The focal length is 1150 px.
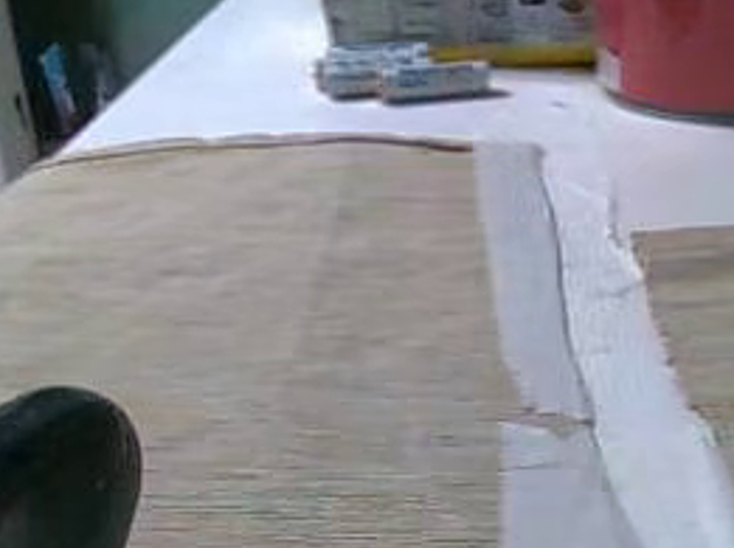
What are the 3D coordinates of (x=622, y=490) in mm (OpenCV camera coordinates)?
(50, 42, 216)

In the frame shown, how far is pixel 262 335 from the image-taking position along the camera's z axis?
28.7 centimetres

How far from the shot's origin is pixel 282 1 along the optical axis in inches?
26.64

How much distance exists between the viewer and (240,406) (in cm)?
25.6

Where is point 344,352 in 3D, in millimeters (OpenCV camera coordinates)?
(-6, 20, 276)

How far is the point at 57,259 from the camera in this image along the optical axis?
34.2cm

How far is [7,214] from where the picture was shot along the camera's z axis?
1.263 ft

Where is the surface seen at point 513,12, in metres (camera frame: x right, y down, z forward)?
(0.065, -0.115, 0.508)

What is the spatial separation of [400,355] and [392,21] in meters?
0.292

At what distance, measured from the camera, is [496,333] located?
0.920 feet

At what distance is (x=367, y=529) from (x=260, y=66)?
0.369 meters

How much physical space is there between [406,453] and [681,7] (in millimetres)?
249

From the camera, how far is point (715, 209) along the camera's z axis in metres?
0.343

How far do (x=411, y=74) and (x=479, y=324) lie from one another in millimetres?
220

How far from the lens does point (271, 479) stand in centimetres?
22.8

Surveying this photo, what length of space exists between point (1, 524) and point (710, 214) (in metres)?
0.297

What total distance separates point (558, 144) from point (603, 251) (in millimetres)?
98

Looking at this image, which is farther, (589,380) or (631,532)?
(589,380)

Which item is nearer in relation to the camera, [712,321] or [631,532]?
[631,532]

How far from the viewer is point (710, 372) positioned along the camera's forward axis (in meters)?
0.254
